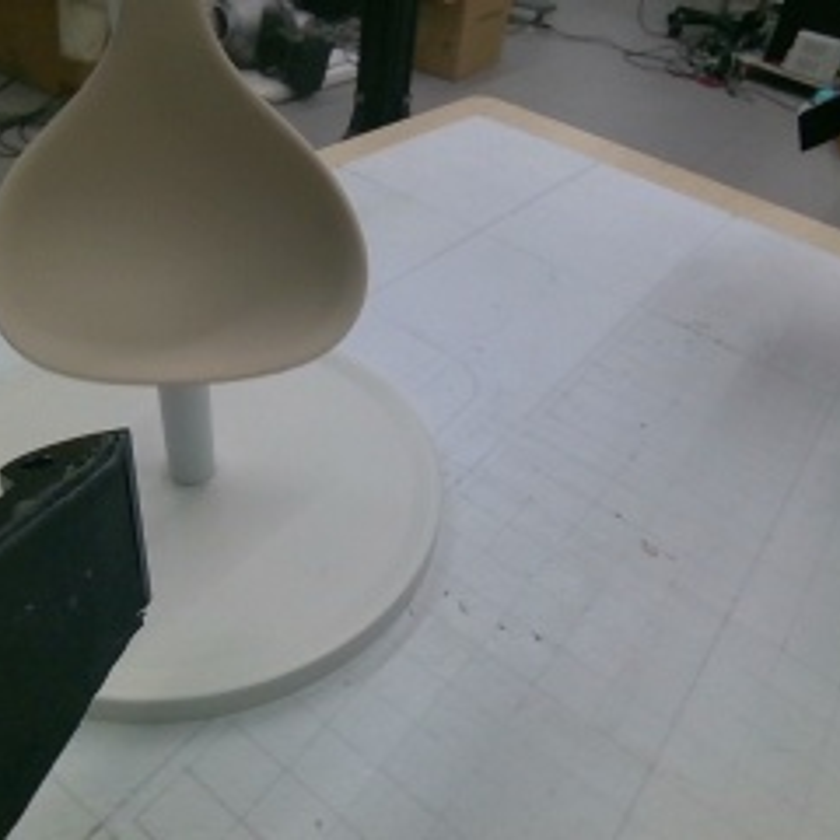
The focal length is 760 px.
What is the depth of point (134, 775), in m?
0.231
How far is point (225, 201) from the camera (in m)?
0.210
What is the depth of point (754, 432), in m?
0.408
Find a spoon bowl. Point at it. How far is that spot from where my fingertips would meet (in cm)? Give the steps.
Where the fingertips would meet: pixel (495, 470), depth ~ 11.4 cm
Spoon bowl: pixel (166, 246), depth ~ 21.4 cm
Ahead = object depth - fingertip depth = 21.4 - 11.4 = 10.0 cm
Right of the fingertips ~ -8.4 cm
Down from the fingertips ~ -5.6 cm
Straight-line distance = sqrt(ahead**2 + right**2 + down**2) = sqrt(10.0**2 + (-8.4)**2 + (-5.6)**2) = 14.2 cm
